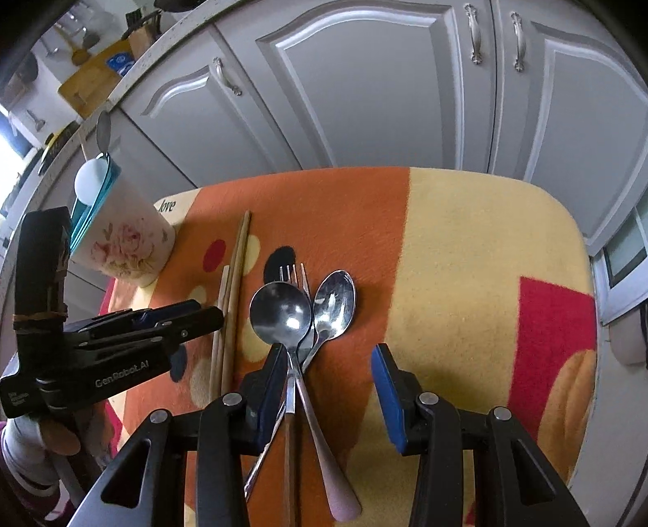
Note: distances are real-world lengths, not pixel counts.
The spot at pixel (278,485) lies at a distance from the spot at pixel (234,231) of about 21.9 centimetres.
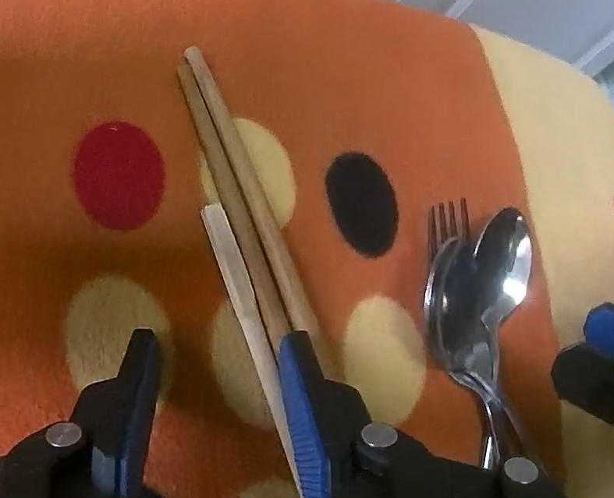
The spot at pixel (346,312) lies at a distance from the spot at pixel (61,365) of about 8.5 centimetres.
